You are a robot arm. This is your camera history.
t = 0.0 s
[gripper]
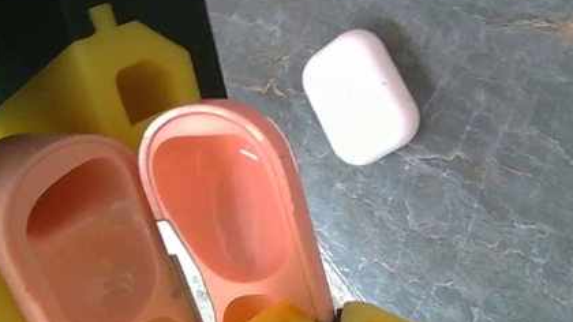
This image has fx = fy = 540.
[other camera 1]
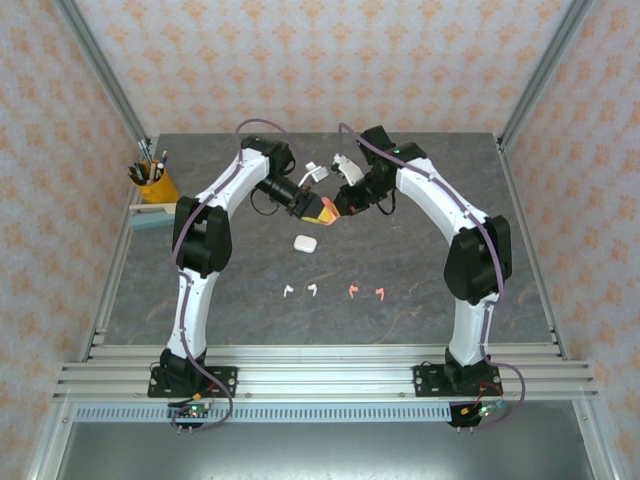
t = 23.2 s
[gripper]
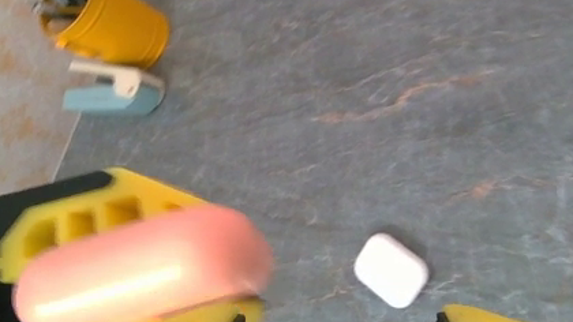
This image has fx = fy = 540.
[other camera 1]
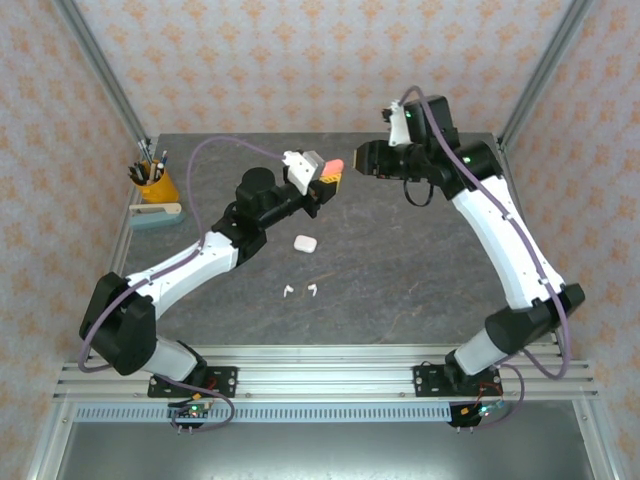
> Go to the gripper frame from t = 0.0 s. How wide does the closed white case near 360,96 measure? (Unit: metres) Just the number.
0.044
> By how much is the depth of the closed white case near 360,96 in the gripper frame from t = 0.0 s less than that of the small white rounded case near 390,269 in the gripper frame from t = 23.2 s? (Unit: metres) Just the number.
0.189
